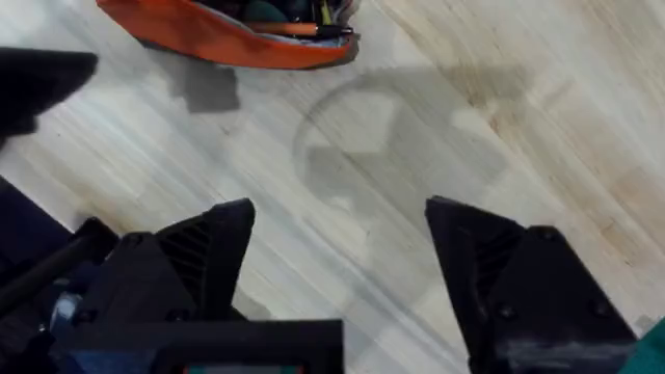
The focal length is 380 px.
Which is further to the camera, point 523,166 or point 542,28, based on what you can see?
point 523,166

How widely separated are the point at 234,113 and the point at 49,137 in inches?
8.78

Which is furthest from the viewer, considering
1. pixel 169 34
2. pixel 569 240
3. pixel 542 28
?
pixel 569 240

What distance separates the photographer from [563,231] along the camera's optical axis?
1.438 feet

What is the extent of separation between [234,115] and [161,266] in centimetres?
31.7

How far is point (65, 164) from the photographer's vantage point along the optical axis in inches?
17.72

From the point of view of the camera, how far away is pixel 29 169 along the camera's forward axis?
45.4 centimetres

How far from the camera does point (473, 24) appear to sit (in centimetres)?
38.2

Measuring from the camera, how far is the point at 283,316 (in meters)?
0.493

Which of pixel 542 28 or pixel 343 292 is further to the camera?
pixel 343 292

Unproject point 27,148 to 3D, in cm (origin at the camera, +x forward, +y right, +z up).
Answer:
(44.7, -36.5, 3.9)

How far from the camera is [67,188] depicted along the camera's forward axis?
459mm

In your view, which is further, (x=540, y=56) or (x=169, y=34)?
(x=540, y=56)

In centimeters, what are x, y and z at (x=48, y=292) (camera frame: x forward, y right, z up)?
(149.0, -113.5, -43.8)

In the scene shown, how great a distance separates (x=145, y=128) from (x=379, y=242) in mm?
301

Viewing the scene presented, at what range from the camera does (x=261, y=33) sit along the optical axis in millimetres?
347

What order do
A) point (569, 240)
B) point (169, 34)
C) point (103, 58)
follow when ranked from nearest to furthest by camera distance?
point (169, 34) < point (103, 58) < point (569, 240)

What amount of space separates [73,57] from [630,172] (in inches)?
20.20

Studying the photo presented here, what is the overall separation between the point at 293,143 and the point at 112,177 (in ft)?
0.728

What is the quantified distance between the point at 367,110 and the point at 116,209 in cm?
32.5

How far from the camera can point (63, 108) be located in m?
0.431

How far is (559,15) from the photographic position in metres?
0.375

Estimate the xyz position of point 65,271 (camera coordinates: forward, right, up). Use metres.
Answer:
(0.409, -0.292, -0.098)
